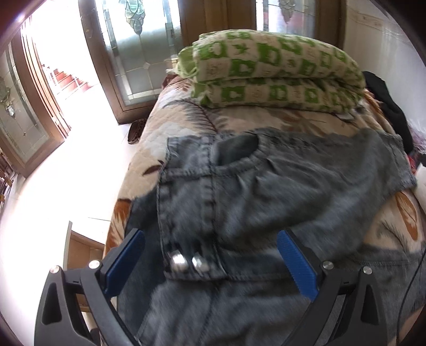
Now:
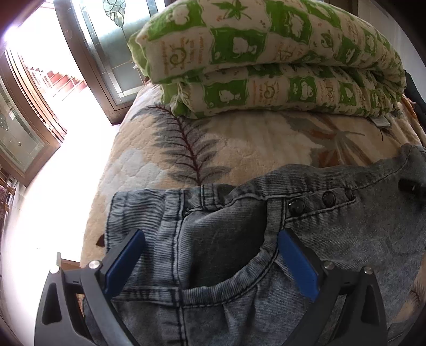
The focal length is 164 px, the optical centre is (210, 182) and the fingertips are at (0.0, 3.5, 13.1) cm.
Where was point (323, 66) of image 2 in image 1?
[294, 78]
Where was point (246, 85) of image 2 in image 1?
[244, 89]
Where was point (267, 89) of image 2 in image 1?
[256, 92]
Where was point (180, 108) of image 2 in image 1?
[205, 100]
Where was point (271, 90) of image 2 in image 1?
[259, 92]
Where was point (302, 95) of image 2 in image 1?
[278, 96]
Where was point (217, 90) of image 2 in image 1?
[228, 90]
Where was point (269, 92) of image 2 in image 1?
[257, 93]
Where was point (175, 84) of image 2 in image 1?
[204, 85]
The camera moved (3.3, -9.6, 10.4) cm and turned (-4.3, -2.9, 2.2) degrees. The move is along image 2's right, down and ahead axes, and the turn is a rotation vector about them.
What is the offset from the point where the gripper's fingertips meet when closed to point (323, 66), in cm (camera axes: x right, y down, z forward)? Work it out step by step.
Same point in image 1: (294, 78)
Lens distortion: too large to triangulate
Depth by eye ~ 13.8 cm
Right of the camera ~ 15.3 cm
Down from the camera ~ -15.8 cm
Offset = (right, down, depth) - fingertips = (15.3, -15.8, 13.8) - (0.0, 3.5, 13.1) = (15.3, -19.3, 0.7) cm
Between the fingers? no
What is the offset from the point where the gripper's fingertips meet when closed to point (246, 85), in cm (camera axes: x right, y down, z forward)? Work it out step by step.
Same point in image 1: (244, 89)
Lens distortion: too large to triangulate
Depth by eye ~ 14.6 cm
Right of the camera ~ 3.8 cm
Down from the camera ~ -10.1 cm
Offset = (right, down, depth) - fingertips = (3.8, -10.1, 14.6) - (0.0, 3.5, 13.1) = (3.8, -13.6, 1.5) cm
Between the fingers? no
